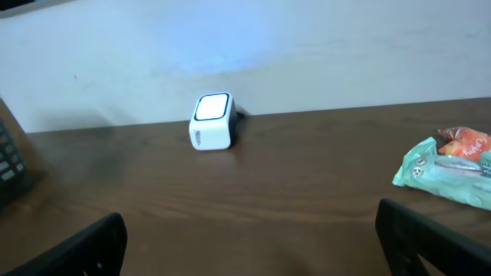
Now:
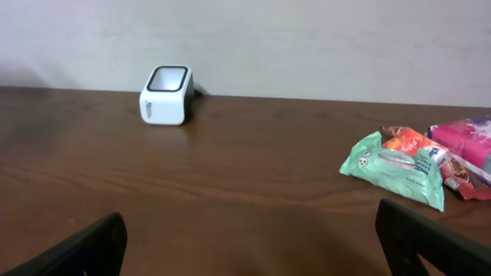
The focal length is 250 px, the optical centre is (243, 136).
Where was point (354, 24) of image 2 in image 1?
[390, 27]
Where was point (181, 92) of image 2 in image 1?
[225, 118]
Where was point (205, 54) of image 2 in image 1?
[243, 78]
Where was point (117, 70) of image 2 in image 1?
[167, 104]
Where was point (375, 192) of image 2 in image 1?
[437, 202]
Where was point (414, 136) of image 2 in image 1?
[477, 138]
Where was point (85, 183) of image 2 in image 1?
[151, 211]
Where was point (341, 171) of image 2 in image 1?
[394, 182]
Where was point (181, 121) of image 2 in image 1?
[228, 145]
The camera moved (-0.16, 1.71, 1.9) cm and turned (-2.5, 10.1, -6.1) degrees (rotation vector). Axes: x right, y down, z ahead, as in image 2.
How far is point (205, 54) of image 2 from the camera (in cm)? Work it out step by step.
In image 1: (243, 78)
Lens distortion: small
Corrected for the turn = (243, 78) rotated by (2.5, -10.1, 6.1) degrees = (205, 63)
Shift in y = 63 − 54 = 9 px, too small to triangulate
Depth ≈ 57.3 cm
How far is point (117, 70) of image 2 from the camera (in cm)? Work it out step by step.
In image 1: (167, 104)
Lens distortion: small
Corrected for the turn = (167, 104) rotated by (2.5, -10.1, 6.1) degrees = (120, 79)
Shift in y = 79 − 70 = 9 px, too small to triangulate
Depth ≈ 62.4 cm
